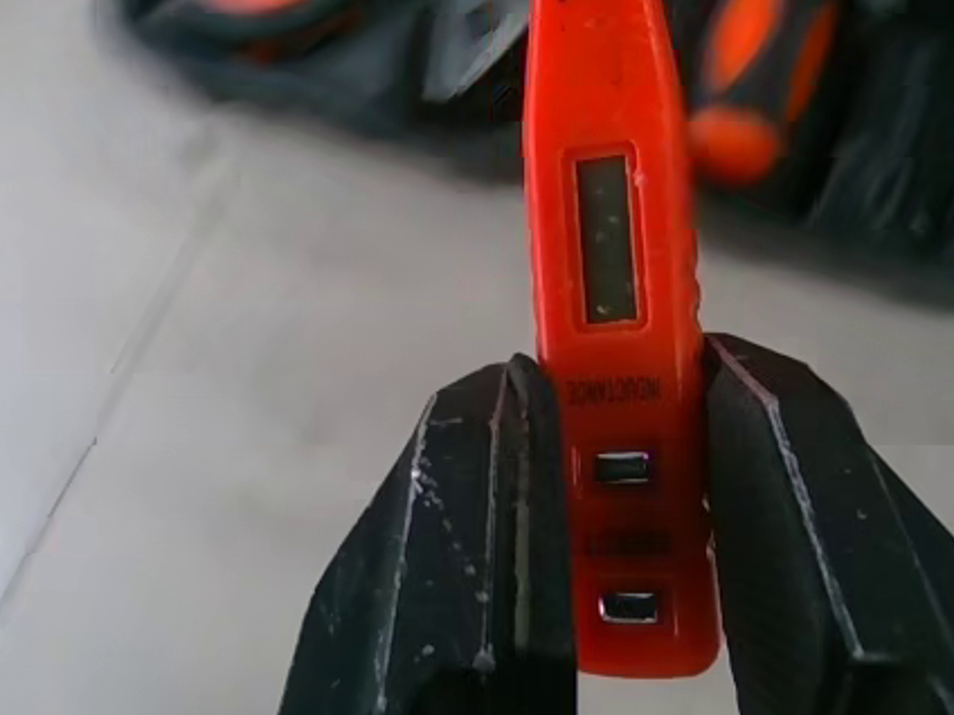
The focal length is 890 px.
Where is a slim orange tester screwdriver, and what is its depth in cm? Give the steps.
Pixel: (606, 156)
Opposite edges: (532, 242), (691, 231)
Size in pixels = sqrt((691 - 532)^2 + (242 - 231)^2) = 159 px
Physical size: about 1.7 cm
Depth = focal length * physical size / size in pixels = 890 * 1.7 / 159 = 9.5 cm
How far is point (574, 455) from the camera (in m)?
0.09
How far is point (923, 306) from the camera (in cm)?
17.8
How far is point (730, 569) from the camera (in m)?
0.08
